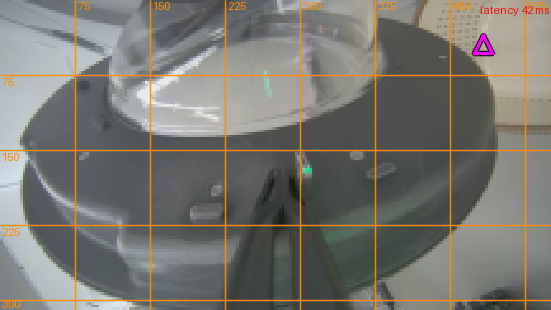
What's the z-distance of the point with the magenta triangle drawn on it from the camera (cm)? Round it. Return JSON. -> {"estimate_cm": 33}
